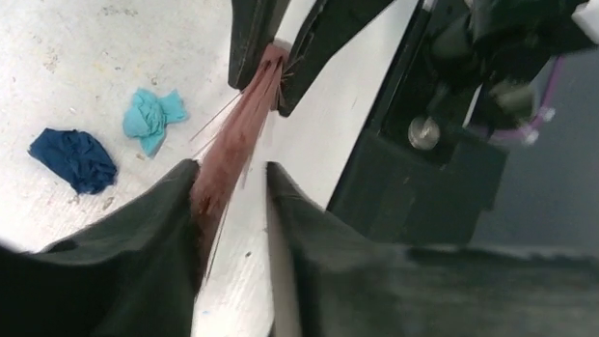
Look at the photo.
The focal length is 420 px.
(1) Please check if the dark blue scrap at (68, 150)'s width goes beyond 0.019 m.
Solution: yes
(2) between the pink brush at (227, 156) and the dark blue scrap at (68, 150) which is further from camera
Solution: the dark blue scrap
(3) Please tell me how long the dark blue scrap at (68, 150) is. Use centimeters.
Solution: roughly 6.3 cm
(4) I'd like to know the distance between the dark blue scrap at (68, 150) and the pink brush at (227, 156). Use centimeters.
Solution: roughly 21.0 cm
